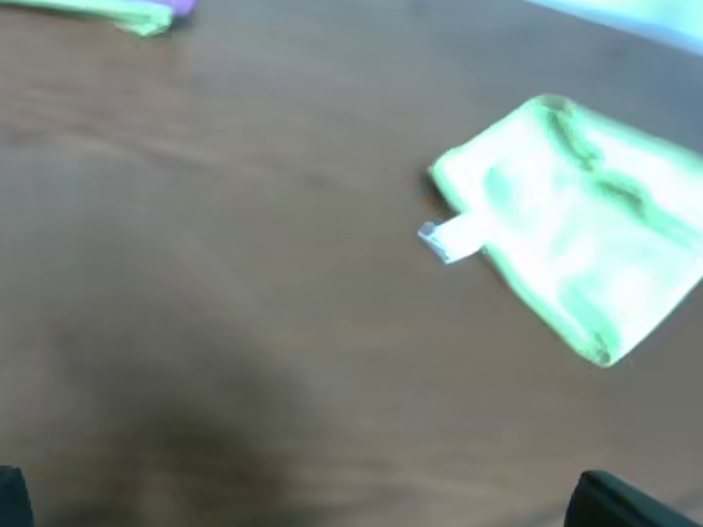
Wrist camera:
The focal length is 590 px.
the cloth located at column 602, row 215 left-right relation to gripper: Right
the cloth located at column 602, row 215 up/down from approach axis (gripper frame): 61 millimetres down
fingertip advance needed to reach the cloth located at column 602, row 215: 323 millimetres
